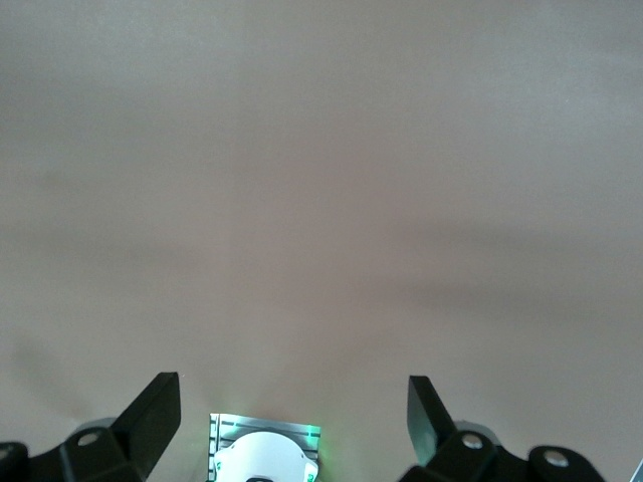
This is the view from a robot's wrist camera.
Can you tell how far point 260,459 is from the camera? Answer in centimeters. about 63.1 cm
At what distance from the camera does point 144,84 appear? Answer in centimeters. about 51.5 cm
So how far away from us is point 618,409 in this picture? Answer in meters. about 0.656 m
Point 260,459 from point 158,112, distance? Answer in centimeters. about 55.6 cm
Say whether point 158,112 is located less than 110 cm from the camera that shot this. yes
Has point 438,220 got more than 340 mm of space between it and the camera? yes
